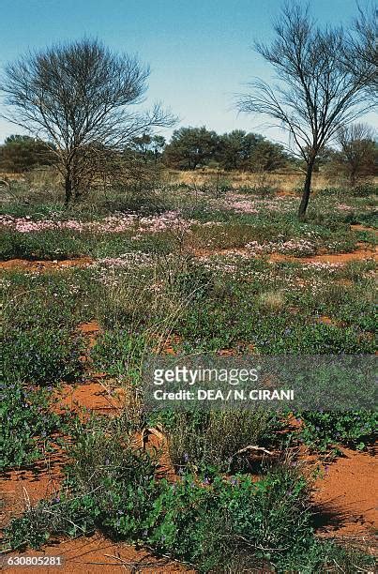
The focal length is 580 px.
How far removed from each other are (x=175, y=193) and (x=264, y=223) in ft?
33.7

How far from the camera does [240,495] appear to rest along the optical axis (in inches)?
134

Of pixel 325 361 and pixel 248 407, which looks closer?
pixel 248 407

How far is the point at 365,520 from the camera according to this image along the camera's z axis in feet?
11.8

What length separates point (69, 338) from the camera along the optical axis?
22.2 ft

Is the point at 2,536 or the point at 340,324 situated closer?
the point at 2,536

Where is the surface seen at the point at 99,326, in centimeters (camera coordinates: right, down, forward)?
(-109, 49, 707)

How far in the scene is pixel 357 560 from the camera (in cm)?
304

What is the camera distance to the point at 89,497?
3.46 meters

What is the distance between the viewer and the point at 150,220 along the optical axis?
1719 cm

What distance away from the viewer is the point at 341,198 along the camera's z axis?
98.1ft

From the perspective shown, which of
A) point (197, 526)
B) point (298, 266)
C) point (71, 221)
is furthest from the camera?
point (71, 221)

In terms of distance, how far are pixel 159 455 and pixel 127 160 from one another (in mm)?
17605

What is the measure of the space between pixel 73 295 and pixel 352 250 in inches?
345

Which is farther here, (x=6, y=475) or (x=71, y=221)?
(x=71, y=221)

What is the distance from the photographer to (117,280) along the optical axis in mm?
8906

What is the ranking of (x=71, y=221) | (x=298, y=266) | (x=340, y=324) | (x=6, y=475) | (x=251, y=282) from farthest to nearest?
(x=71, y=221) > (x=298, y=266) > (x=251, y=282) > (x=340, y=324) > (x=6, y=475)

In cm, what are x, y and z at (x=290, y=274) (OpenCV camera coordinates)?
(190, -24, 1090)

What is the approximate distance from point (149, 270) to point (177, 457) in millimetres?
5761

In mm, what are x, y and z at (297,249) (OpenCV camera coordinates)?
(2641, -899, 14078)

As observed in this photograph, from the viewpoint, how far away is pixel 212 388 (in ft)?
16.2

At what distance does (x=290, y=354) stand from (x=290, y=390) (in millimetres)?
928

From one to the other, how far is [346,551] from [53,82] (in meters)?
19.9
